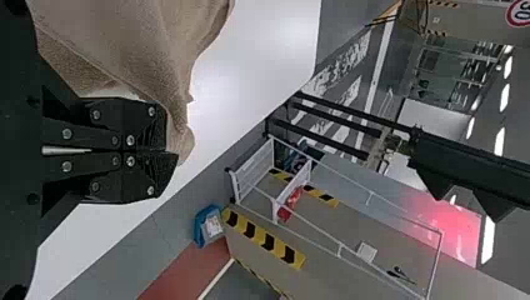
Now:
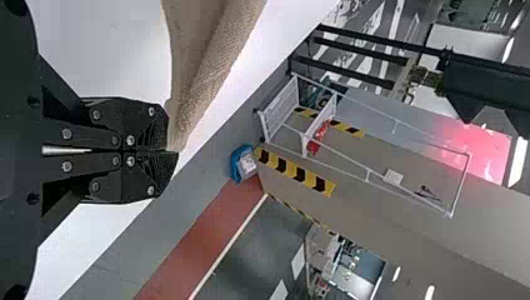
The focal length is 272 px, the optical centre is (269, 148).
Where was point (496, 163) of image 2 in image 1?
[468, 242]
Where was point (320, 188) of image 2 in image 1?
[289, 259]
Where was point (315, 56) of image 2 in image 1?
[293, 121]
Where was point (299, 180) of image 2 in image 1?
[267, 248]
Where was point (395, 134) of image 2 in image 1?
[369, 205]
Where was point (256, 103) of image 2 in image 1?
[229, 162]
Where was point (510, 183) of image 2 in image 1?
[482, 263]
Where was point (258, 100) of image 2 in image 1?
[231, 159]
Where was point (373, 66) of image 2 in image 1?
[348, 136]
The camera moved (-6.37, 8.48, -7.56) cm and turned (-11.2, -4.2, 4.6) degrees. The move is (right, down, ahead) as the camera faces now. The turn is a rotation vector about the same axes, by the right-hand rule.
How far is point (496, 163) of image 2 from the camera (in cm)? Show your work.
In image 1: (468, 242)
Lens distortion: small
Corrected for the turn = (468, 242) rotated by (11.2, 4.2, -4.6) degrees = (496, 172)
Shift in y = 172 - 163 = 9 px, too small to triangulate
Depth ≈ 219.8 cm
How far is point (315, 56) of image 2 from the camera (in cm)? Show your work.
In image 1: (293, 121)
Lens distortion: small
Corrected for the turn = (293, 121) rotated by (11.2, 4.2, -4.6) degrees = (310, 62)
Shift in y = 62 - 56 = 6 px, too small to triangulate
Depth ≈ 287.5 cm
